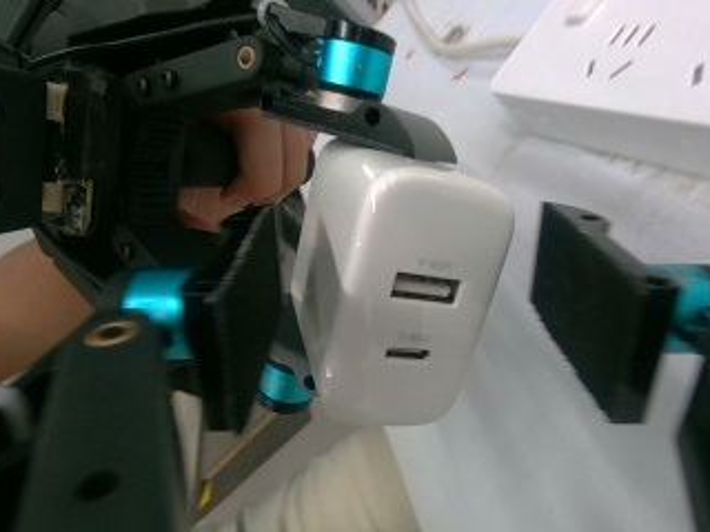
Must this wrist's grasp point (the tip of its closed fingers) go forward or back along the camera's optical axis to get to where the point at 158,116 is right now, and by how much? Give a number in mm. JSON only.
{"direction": "forward", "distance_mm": 26}

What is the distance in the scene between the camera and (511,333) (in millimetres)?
181

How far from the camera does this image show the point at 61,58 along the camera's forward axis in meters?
0.133

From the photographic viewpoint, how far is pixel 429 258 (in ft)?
0.288

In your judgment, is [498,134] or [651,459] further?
[498,134]

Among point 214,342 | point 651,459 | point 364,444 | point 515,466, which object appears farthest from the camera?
point 364,444

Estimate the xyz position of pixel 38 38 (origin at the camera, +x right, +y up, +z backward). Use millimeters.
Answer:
(-88, 64, -137)

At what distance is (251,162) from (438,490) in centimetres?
13.8

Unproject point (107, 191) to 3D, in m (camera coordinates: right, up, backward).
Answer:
(-0.071, 0.021, -0.141)

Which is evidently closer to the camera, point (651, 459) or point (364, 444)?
point (651, 459)

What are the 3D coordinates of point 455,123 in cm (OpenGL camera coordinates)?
(6.0, 8.5, -28.4)

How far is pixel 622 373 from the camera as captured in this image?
0.240ft

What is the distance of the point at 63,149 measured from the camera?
5.37 inches

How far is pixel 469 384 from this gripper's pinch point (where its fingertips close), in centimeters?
8.8

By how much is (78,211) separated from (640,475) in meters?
0.171

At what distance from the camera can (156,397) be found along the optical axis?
0.060 m

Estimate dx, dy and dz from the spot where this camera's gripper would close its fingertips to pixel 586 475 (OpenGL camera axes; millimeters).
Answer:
(54, -54, -24)

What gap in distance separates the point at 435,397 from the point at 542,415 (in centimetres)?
6.2

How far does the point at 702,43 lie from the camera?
0.467ft

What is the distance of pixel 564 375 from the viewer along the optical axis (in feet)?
0.513

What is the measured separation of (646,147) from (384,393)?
5.00 inches

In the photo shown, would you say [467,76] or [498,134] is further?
[467,76]

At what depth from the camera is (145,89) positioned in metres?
0.126

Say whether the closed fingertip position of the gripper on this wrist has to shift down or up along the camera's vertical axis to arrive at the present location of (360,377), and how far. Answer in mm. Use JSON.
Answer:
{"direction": "down", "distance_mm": 18}

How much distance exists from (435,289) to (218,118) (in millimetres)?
119

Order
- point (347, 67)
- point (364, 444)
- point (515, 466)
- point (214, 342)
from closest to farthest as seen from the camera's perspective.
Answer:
point (214, 342) → point (347, 67) → point (515, 466) → point (364, 444)

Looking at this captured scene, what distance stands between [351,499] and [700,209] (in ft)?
0.994
